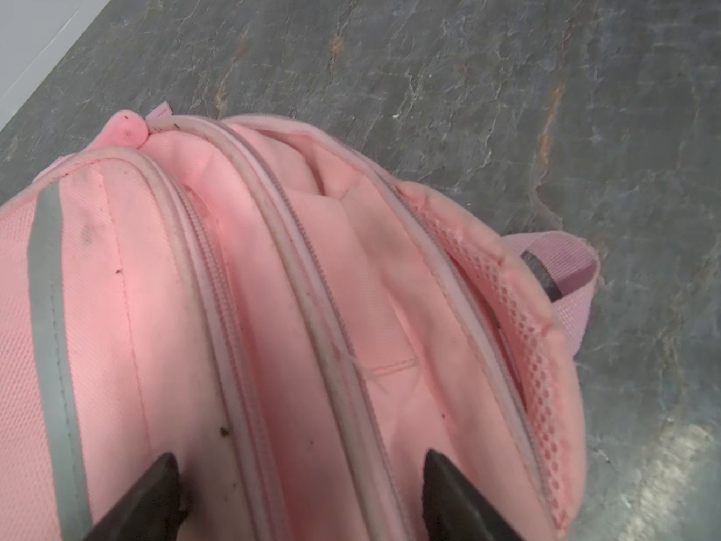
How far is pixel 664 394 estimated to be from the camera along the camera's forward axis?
0.610ft

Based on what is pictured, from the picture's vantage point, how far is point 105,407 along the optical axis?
96mm

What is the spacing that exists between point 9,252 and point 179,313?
0.295ft

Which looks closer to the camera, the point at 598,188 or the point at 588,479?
the point at 588,479

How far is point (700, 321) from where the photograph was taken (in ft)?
0.633

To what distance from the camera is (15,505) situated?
9.6cm

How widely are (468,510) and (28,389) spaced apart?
5.24 inches

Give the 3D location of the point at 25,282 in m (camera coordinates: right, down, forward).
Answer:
(-0.123, 0.004, 0.115)

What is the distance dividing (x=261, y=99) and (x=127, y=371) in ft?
0.861

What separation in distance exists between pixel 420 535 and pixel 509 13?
307 mm

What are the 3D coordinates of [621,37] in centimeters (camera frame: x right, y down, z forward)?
(15.8, -13.5, 25.0)

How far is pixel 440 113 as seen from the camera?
0.847ft

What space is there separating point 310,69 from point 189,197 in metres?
0.230

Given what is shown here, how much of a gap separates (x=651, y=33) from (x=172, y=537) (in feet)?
1.097

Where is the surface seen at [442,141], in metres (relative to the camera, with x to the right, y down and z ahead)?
(0.052, -0.080, 0.250)

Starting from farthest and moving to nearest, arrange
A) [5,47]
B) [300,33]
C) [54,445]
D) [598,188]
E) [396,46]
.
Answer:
[5,47] > [300,33] > [396,46] > [598,188] > [54,445]

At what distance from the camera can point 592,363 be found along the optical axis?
7.65 inches

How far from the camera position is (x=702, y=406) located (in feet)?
0.599

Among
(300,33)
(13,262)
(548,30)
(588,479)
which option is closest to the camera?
(13,262)

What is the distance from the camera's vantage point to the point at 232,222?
0.114 meters

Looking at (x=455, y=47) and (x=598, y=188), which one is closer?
(x=598, y=188)

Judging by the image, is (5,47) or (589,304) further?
(5,47)

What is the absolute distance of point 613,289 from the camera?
0.203 metres
